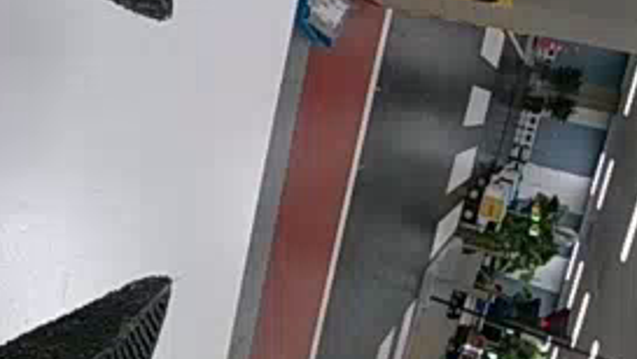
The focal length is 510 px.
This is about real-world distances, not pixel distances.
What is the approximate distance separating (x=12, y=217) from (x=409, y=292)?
20.049 ft

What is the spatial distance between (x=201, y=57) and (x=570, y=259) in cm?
1166.9

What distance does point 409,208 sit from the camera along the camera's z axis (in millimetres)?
4962

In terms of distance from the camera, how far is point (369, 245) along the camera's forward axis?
13.172 ft

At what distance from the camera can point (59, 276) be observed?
1.109ft

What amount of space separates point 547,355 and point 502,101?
4.970 m

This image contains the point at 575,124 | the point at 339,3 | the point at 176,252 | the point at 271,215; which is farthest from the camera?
the point at 575,124

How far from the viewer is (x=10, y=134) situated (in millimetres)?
282

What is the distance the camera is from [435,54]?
14.006 feet

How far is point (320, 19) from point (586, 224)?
34.364 ft

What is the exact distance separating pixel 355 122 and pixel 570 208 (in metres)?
9.556

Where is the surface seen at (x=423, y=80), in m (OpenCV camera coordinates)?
(0.882, -0.830, 4.127)

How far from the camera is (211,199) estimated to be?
1.503 feet

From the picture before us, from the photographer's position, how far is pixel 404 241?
5115 millimetres

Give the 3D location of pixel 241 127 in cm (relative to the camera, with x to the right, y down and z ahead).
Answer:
(-6.8, -4.8, 46.6)

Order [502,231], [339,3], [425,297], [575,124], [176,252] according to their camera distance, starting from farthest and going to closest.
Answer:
[575,124] > [502,231] > [425,297] > [339,3] > [176,252]

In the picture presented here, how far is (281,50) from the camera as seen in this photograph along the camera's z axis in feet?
1.586

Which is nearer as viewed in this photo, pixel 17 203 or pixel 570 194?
pixel 17 203

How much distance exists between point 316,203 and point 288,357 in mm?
963

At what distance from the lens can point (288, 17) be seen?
0.477m

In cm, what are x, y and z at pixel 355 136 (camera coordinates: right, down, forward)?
(23.7, -26.8, 311.3)

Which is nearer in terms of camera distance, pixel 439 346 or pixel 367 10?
pixel 367 10

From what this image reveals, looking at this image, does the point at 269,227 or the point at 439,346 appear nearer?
the point at 269,227
